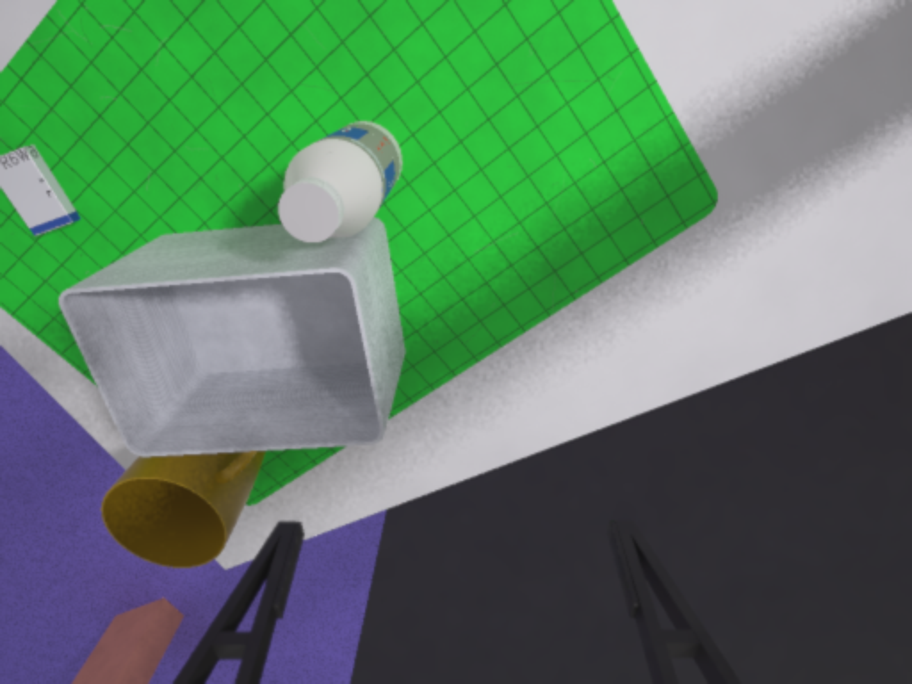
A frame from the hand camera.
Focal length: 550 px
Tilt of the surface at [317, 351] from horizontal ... 0°
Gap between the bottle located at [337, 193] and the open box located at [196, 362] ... 0.015m
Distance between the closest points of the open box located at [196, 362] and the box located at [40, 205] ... 0.059m
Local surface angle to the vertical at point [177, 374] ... 0°
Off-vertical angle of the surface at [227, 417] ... 0°
